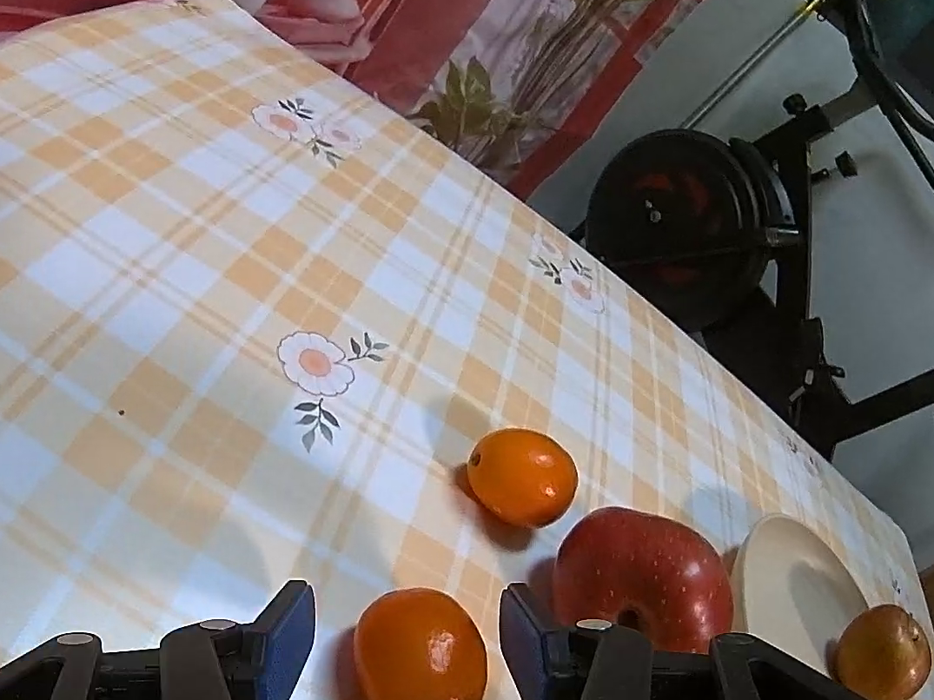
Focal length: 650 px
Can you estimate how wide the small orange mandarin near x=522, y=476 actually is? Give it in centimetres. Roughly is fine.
About 4cm.
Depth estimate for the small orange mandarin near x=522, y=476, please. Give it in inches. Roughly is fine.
About 9in.
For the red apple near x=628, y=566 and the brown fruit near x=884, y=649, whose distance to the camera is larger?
The brown fruit.
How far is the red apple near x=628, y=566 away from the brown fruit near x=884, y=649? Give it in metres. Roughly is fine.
About 0.23m.
